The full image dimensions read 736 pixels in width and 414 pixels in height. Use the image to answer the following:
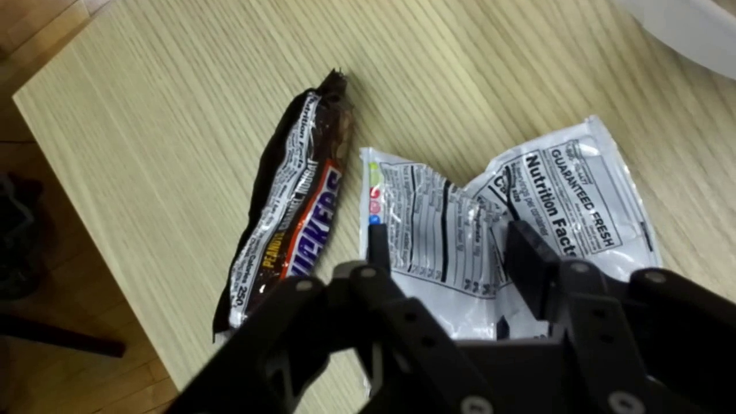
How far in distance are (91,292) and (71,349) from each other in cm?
13.9

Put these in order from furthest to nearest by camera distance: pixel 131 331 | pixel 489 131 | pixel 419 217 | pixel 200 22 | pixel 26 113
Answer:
pixel 131 331 > pixel 26 113 > pixel 200 22 > pixel 489 131 > pixel 419 217

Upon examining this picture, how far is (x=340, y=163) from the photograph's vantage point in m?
0.194

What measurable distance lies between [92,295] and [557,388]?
123.4 centimetres

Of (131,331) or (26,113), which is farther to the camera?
(131,331)

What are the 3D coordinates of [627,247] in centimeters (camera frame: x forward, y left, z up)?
(15.9, -9.7, -1.5)

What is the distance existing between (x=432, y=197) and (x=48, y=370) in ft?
4.411

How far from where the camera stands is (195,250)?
0.774 ft

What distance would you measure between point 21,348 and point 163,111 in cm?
128.6

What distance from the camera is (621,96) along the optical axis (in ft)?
0.598

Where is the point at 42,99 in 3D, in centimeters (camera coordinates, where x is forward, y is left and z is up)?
(25.1, 19.5, 6.4)

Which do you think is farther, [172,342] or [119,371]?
[119,371]

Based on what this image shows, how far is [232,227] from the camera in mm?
229

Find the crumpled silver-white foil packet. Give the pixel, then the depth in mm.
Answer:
(463, 221), 170 mm

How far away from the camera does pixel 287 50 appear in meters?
0.214

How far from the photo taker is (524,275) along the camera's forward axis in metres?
0.149

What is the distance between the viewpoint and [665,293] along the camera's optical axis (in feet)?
0.367

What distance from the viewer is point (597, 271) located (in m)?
0.126
